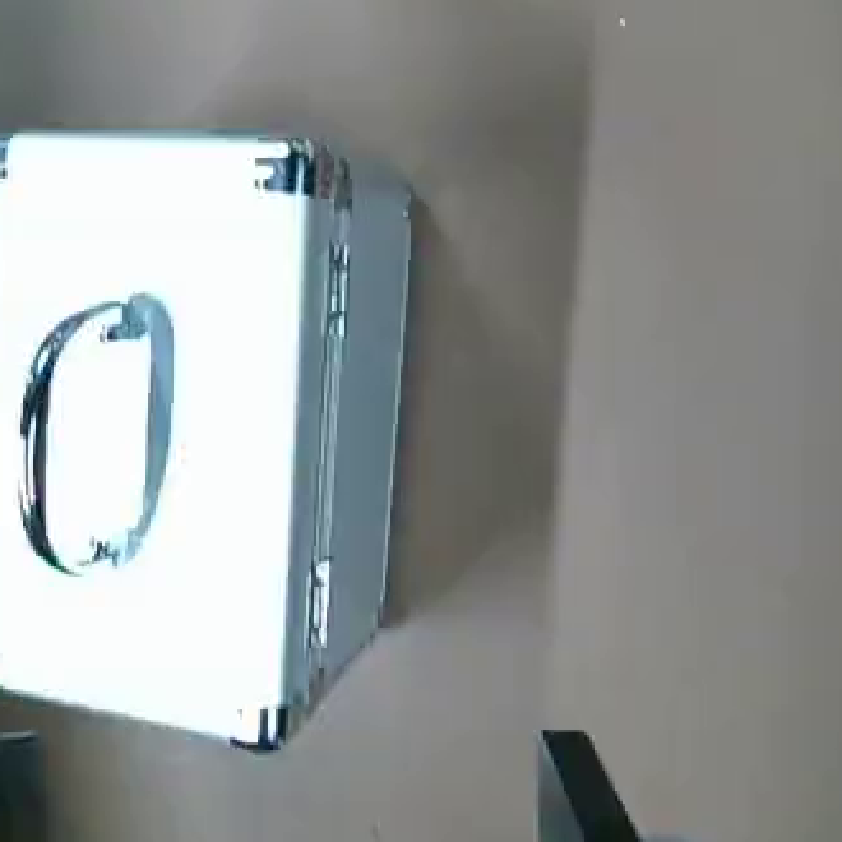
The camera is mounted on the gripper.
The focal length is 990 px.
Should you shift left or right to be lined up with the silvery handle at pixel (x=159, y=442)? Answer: To bring the tool in line with the silvery handle at pixel (x=159, y=442), nudge it left.
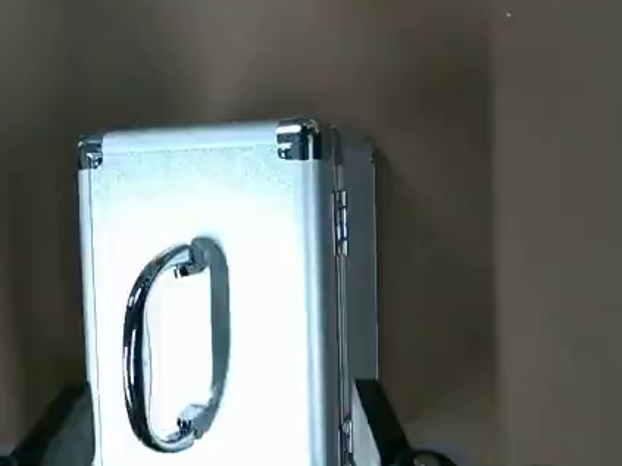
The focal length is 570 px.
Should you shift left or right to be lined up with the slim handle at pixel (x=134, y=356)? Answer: To bring the tool in line with the slim handle at pixel (x=134, y=356), nudge it left.
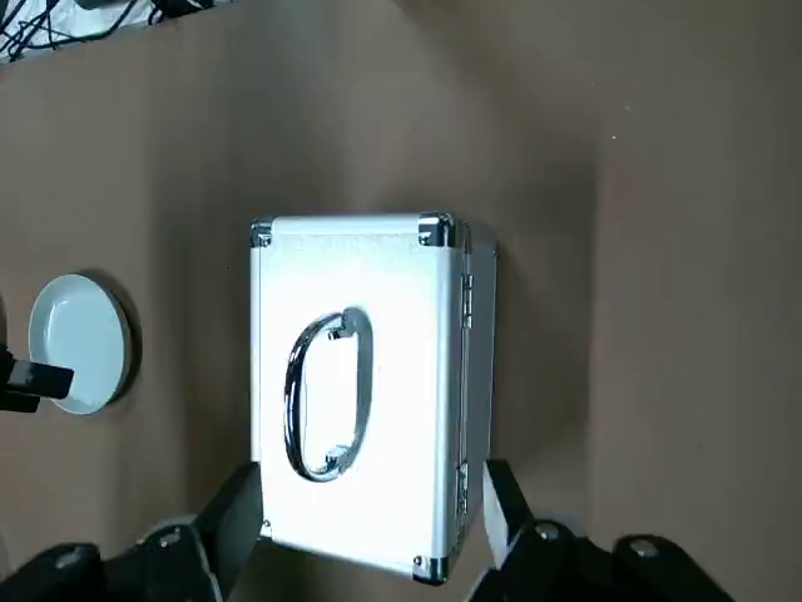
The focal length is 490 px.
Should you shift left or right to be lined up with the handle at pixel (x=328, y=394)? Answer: To bring the tool in line with the handle at pixel (x=328, y=394), nudge it left.
